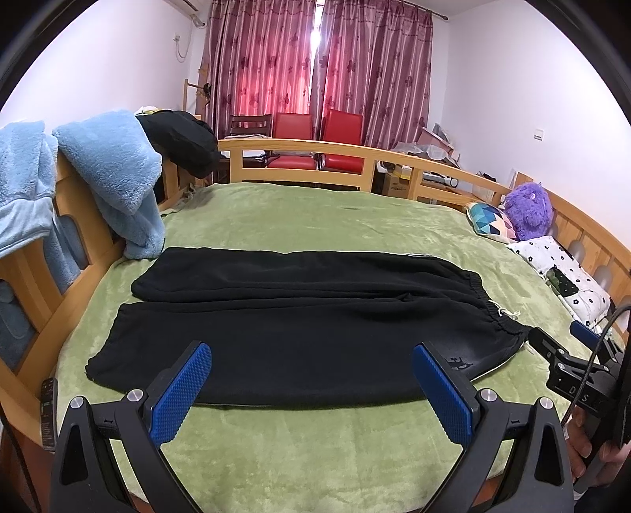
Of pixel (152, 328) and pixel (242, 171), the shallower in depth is pixel (152, 328).
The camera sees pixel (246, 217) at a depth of 847 mm.
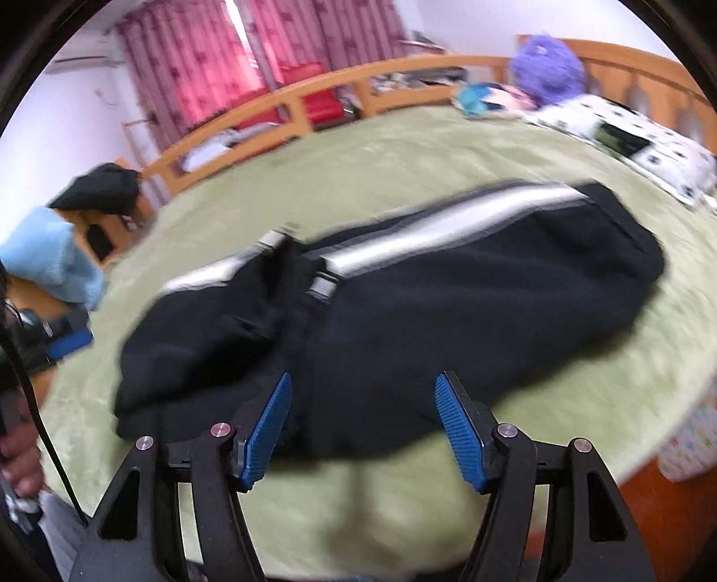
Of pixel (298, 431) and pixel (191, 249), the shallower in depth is pixel (298, 431).
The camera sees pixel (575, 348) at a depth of 144 mm.
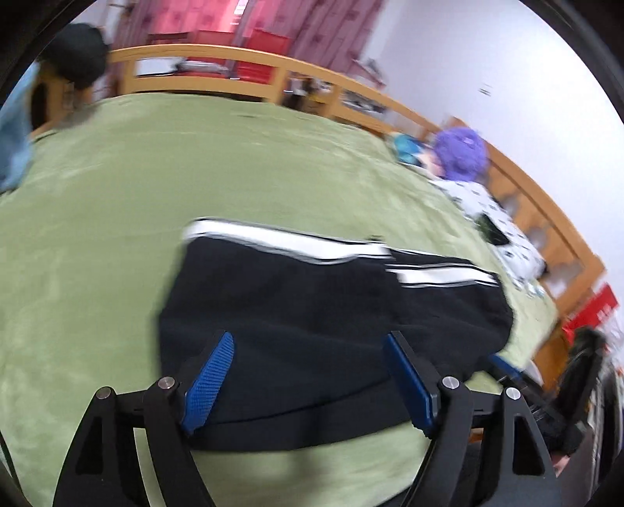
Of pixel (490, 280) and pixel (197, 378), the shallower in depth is pixel (197, 378).
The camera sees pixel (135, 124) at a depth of 473 mm.
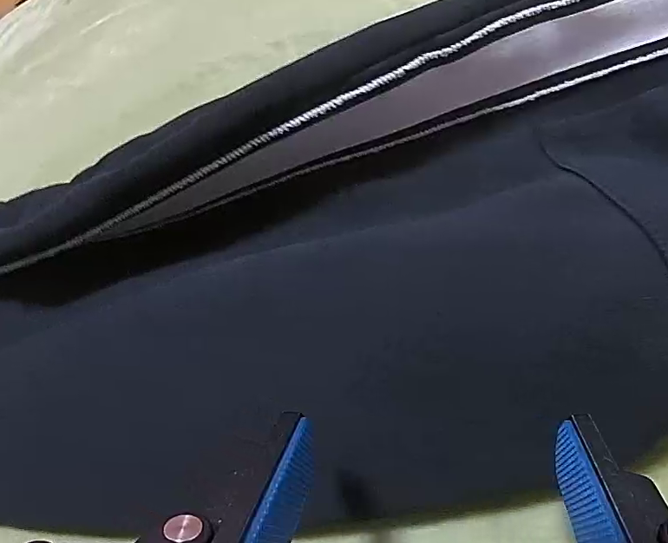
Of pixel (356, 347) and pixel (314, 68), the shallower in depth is pixel (356, 347).
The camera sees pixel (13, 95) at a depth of 596 mm.
